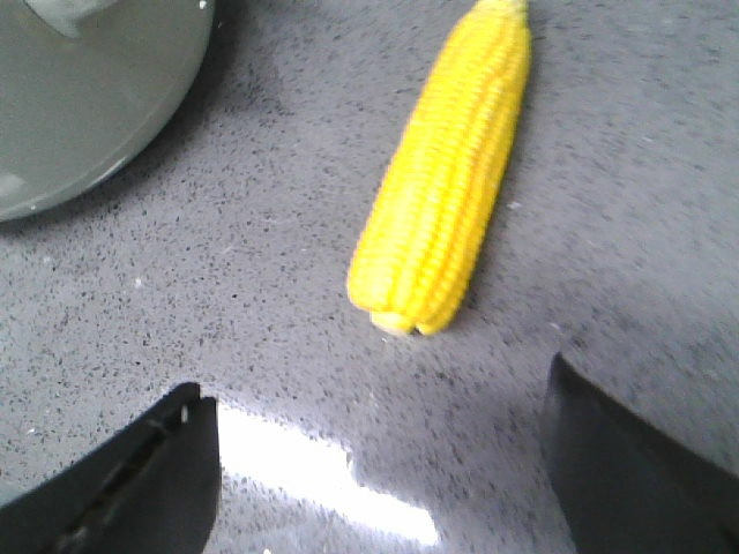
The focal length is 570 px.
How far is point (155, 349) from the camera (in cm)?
29.0
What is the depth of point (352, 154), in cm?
30.3
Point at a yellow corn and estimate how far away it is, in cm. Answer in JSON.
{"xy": [411, 268], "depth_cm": 23.5}
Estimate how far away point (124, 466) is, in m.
0.082
